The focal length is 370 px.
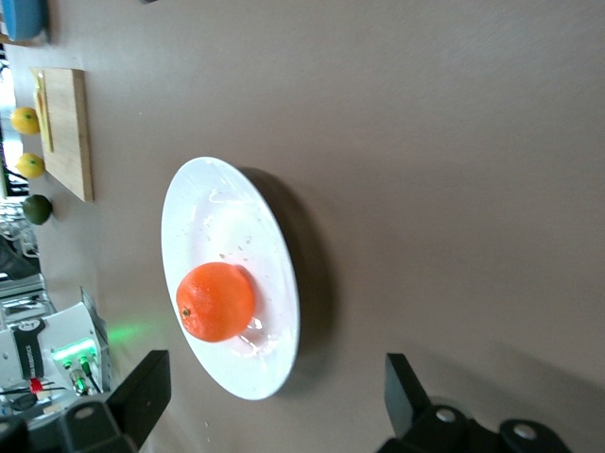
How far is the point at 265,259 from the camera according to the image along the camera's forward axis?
1.052ft

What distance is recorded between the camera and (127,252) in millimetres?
608

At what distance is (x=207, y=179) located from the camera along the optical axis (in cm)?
33.3

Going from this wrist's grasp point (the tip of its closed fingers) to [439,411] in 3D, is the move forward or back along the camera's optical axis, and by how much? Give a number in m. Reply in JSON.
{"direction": "back", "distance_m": 0.058}

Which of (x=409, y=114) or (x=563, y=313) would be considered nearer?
(x=563, y=313)

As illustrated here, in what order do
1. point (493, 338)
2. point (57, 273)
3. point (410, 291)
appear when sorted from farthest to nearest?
point (57, 273) → point (410, 291) → point (493, 338)

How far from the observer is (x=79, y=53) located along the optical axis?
2.059 feet

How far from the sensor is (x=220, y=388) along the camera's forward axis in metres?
0.442

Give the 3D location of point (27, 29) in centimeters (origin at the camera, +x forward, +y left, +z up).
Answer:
(73.1, 55.7, 40.0)

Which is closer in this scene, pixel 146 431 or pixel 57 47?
pixel 146 431

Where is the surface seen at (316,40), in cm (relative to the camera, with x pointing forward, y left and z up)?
(25.2, -0.8, 13.0)

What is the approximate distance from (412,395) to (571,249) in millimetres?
110

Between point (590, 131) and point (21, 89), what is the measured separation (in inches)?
53.88

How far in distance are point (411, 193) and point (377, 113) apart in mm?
55

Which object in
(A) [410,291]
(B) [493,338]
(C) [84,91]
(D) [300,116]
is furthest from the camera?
(C) [84,91]

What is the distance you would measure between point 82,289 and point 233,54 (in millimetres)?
828

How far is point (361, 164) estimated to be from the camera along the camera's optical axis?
24.2 cm

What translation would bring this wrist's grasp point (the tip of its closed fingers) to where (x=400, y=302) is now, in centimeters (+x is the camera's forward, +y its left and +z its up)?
(7.4, -7.3, 1.1)

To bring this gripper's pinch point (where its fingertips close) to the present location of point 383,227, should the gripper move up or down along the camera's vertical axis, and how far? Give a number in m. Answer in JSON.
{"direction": "up", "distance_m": 0.060}

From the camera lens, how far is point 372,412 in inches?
10.60

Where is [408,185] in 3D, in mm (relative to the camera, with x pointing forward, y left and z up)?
(220, -62, 26)

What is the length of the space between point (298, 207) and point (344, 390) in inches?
5.88

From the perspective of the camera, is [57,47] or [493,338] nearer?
[493,338]

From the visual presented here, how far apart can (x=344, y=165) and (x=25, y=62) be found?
1116 millimetres

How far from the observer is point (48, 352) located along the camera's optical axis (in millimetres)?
796

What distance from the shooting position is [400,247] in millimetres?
231

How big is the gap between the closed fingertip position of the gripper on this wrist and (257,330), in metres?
0.191
